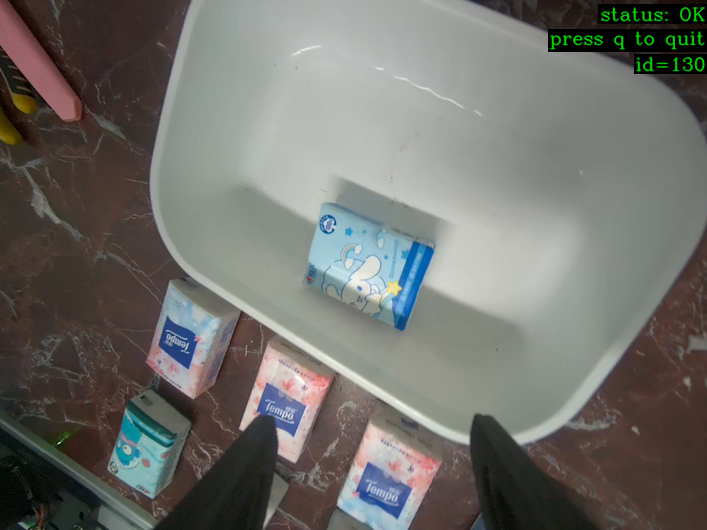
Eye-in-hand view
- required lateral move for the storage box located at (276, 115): Left.
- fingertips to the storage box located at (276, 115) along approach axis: 16.6 cm.
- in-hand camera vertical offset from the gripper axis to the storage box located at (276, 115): Up 8.0 cm.
